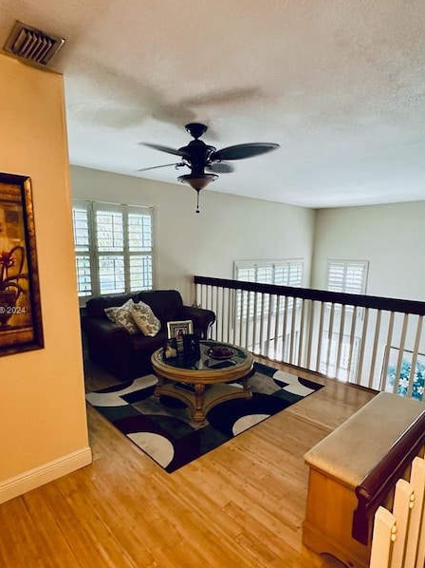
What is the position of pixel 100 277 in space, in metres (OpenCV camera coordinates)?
(-1.57, -0.05, 4.36)

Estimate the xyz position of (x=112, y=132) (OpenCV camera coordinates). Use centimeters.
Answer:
(-90, -133, 293)

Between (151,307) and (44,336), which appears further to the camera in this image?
(151,307)

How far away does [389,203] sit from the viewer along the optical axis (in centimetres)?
689

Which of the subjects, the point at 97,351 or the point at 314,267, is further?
the point at 314,267

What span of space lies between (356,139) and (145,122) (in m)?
1.95

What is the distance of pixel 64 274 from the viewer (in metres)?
2.00

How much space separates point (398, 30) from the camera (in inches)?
64.0

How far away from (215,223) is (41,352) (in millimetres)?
4332

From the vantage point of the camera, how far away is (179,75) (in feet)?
6.62

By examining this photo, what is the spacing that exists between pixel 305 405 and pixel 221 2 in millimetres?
2955

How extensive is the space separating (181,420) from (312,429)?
3.70 ft

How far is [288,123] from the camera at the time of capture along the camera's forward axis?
277cm

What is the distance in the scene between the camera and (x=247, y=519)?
1689 millimetres

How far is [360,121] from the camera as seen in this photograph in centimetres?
271

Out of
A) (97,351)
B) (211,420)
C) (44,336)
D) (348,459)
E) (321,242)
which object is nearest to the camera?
(348,459)

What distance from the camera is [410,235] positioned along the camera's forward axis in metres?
6.65

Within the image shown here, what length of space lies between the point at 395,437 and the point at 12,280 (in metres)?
2.27

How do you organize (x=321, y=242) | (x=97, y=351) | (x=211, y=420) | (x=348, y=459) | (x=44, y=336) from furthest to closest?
(x=321, y=242) > (x=97, y=351) > (x=211, y=420) > (x=44, y=336) > (x=348, y=459)

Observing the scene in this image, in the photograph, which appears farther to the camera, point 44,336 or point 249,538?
point 44,336

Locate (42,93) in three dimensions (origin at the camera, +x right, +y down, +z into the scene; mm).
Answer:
(-966, -1057, 1857)

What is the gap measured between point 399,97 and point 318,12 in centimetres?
114

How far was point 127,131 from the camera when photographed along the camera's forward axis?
9.56 ft
